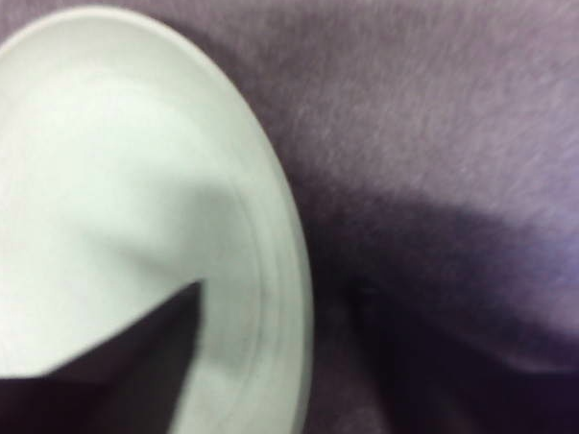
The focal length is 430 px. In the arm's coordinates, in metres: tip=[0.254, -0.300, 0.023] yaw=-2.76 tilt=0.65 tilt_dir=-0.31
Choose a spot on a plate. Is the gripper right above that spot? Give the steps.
Plate: at (125, 177)
Going straight down, the gripper lands at: (285, 290)
Error right in the picture ~ -0.072 m
Error up in the picture ~ 0.040 m
Picture right, in the arm's axes = (cos(yaw), sin(yaw)) = (cos(-2.76), sin(-2.76)) = (-0.928, -0.372)
Picture up, in the arm's axes = (-sin(yaw), cos(yaw)) = (0.372, -0.928)
Move = error right * picture right + error up * picture up = -0.072 * (-0.928, -0.372) + 0.040 * (0.372, -0.928) = (0.082, -0.010) m
Goal = tip + move = (0.254, -0.300) + (0.082, -0.010) = (0.336, -0.310) m
Length of the move = sqrt(0.082**2 + (-0.010)**2) = 0.083 m
Lined up (within 0.02 m)? 0.083 >= 0.02, so no
